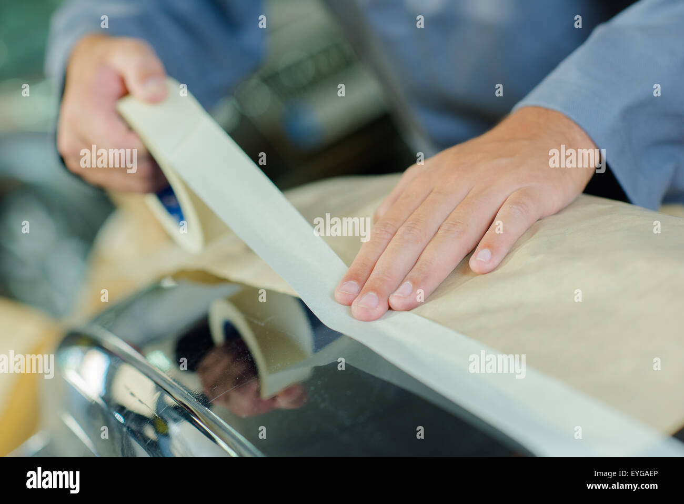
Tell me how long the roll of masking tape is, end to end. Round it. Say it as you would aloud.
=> Eleven centimetres
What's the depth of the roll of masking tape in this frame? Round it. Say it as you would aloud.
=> Fifty-eight centimetres
